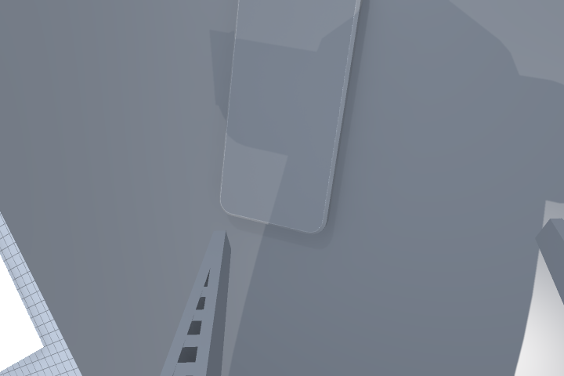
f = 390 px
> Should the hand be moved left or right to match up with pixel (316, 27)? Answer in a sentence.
Horizontally, pixel (316, 27) is offset from the gripper to the left.
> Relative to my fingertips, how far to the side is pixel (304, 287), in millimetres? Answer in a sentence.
Laterally, pixel (304, 287) lies away from the gripper tips by 25 millimetres left.
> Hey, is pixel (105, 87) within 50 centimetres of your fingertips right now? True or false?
True.
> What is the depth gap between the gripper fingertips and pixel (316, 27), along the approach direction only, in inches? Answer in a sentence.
Ignoring sideways offset, pixel (316, 27) is ahead of the fingertips along the approach axis by 4.9 inches.
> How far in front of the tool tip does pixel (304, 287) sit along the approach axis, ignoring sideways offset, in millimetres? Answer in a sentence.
To be level with pixel (304, 287), the gripper must still advance 37 millimetres.
